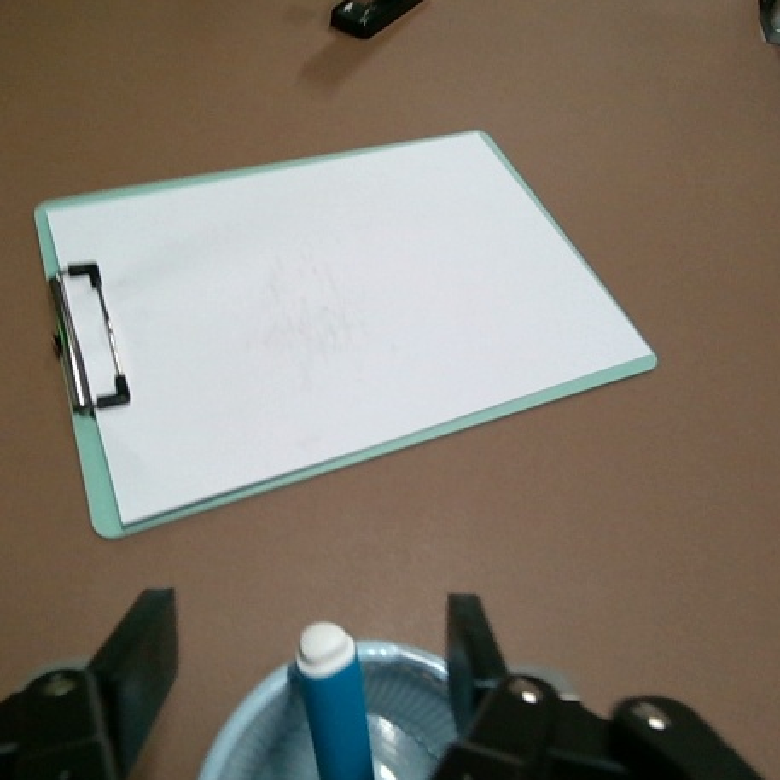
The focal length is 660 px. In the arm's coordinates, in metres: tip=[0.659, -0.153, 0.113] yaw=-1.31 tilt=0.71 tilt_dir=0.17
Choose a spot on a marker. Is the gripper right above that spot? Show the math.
Marker: at (335, 714)
Spot straight below the gripper: (315, 623)
Error right in the image: about 0.006 m
Error up in the image: about -0.019 m
Image right, in the arm's axes = (cos(yaw), sin(yaw)) = (cos(-1.31), sin(-1.31)) = (0.258, -0.966)
Image up, in the arm's axes = (-sin(yaw), cos(yaw)) = (0.966, 0.258)
Move = error right * image right + error up * image up = 0.006 * (0.258, -0.966) + (-0.019) * (0.966, 0.258) = (-0.017, -0.011) m
New position = tip + move = (0.659, -0.153) + (-0.017, -0.011) = (0.642, -0.164) m
Length of the move = sqrt((-0.017)^2 + (-0.011)^2) = 0.02025 m
Lined up (within 0.02 m)? 0.02025 >= 0.02, so no
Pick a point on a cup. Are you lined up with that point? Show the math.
Cup: at (398, 668)
Spot straight below the gripper: (315, 623)
Error right in the image: about 0.024 m
Error up in the image: about -0.006 m
Image right, in the arm's axes = (cos(yaw), sin(yaw)) = (cos(-1.31), sin(-1.31)) = (0.258, -0.966)
Image up, in the arm's axes = (-sin(yaw), cos(yaw)) = (0.966, 0.258)
Move = error right * image right + error up * image up = 0.024 * (0.258, -0.966) + (-0.006) * (0.966, 0.258) = (0.000, -0.025) m
New position = tip + move = (0.659, -0.153) + (0.000, -0.025) = (0.659, -0.178) m
Length of the move = sqrt(0.000^2 + (-0.025)^2) = 0.025 m
Lined up (within 0.02 m)? 0.025 >= 0.02, so no
